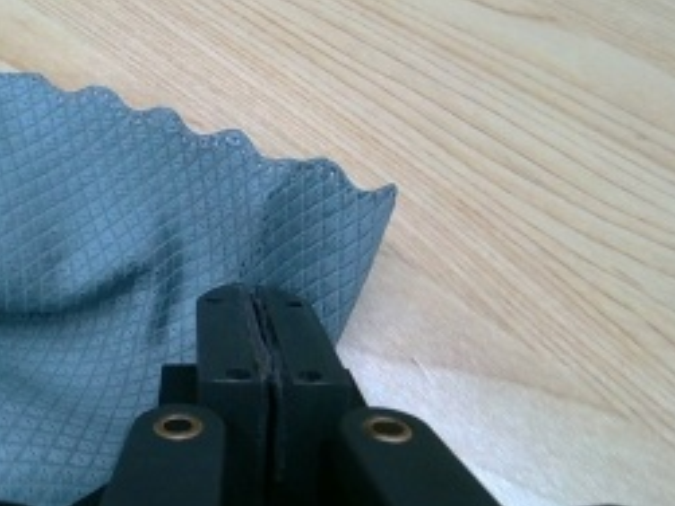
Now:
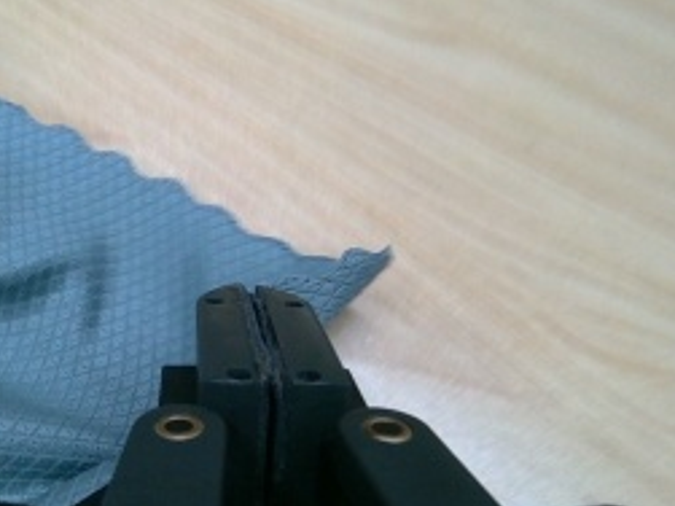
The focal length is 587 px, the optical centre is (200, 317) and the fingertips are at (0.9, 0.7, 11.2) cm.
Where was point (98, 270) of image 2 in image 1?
[168, 265]
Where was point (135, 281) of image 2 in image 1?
[206, 268]
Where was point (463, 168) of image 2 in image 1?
[562, 163]
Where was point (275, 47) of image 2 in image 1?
[356, 26]
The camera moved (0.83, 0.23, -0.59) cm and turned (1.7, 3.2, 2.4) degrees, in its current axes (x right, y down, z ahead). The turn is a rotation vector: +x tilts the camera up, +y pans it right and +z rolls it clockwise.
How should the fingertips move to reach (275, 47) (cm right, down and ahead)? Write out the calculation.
Match in image 1: (356, 26)
Lens distortion: small
Without the rotation = (356, 26) rotated by (-1.7, -3.2, -2.4) degrees = (308, 45)
Shift in x = 308 - 275 = 33 px
Pixels from centre = 308 - 200 = 108 px
Depth = (focal length * move right - pixels from centre * move ahead) / shift = (587 * 0.83 - 108 * (-0.59)) / 33 = (487.21 - (-63.72)) / 33 = 550.93 / 33 = 16.7 cm
Right of the camera = (x - centre x) * depth / focal length = (275 - 200) * 16.7 / 587 = 2.1 cm
Down from the camera = (y - centre y) * depth / focal length = (47 - 317) * 16.7 / 587 = -7.7 cm
Offset = (right, down, depth) - fingertips = (2.1, -7.7, 16.7) - (0.9, 0.7, 11.2) = (1.2, -8.4, 5.5) cm
Between the fingers? no
